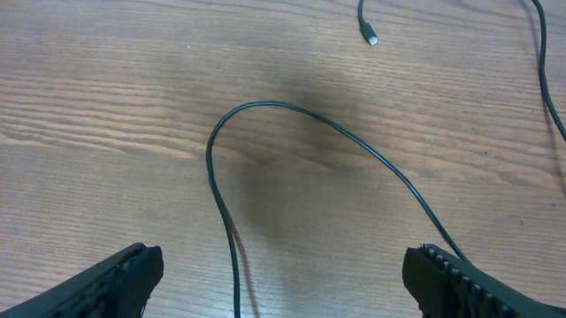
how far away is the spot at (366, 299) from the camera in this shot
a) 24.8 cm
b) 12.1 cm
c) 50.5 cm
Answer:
a
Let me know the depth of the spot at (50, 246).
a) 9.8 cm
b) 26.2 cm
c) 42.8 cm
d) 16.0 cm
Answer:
b
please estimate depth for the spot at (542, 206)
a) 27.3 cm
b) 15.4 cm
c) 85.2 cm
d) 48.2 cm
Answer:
a
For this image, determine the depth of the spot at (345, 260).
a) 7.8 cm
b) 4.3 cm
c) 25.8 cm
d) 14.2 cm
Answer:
c
